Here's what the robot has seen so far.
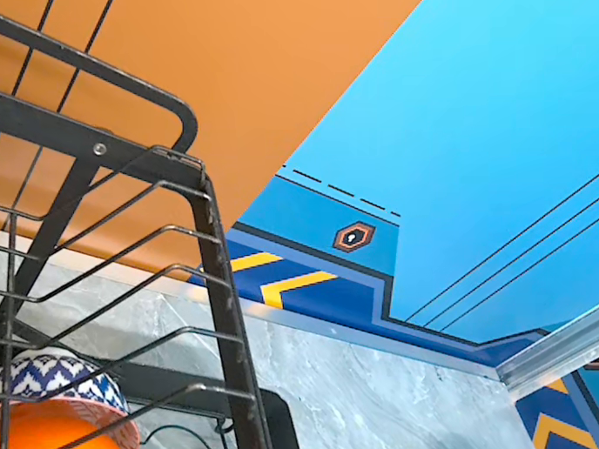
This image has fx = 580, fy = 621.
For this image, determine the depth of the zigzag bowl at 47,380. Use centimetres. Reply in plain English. The zigzag bowl at 47,380 has a depth from the camera of 30.6 cm.
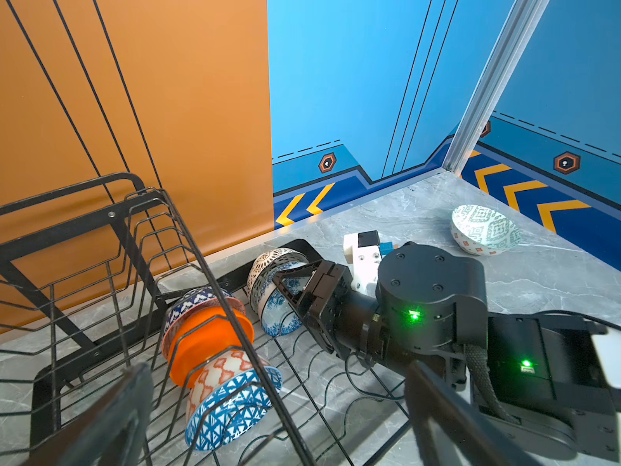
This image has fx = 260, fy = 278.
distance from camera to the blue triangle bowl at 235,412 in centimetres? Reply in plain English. The distance between the lens and the blue triangle bowl at 235,412 is 32.3 cm.
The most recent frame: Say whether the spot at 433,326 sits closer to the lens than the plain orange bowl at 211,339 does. Yes.
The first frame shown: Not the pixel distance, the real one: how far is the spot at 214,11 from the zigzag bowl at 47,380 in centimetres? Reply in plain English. Taking depth into account, the spot at 214,11 and the zigzag bowl at 47,380 are 26.3 cm apart.
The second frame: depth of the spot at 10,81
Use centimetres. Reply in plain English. Seen from the camera, the spot at 10,81 lies at a depth of 24.1 cm.
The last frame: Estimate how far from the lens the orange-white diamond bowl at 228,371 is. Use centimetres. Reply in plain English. The camera depth at the orange-white diamond bowl at 228,371 is 26.5 cm.
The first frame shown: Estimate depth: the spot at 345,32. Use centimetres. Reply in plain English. Looking through the camera, the spot at 345,32 is about 46.7 cm away.
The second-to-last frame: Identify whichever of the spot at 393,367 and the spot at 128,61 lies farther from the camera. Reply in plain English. Between the spot at 393,367 and the spot at 128,61, the greater distance from the camera belongs to the spot at 393,367.
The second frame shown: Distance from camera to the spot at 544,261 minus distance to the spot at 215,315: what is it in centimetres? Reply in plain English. The spot at 544,261 sits deeper in the scene than the spot at 215,315, by 27.4 cm.
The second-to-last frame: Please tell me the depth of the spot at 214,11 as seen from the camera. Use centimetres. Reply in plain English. The spot at 214,11 has a depth from the camera of 42.2 cm.
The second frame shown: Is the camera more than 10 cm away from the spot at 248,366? Yes.
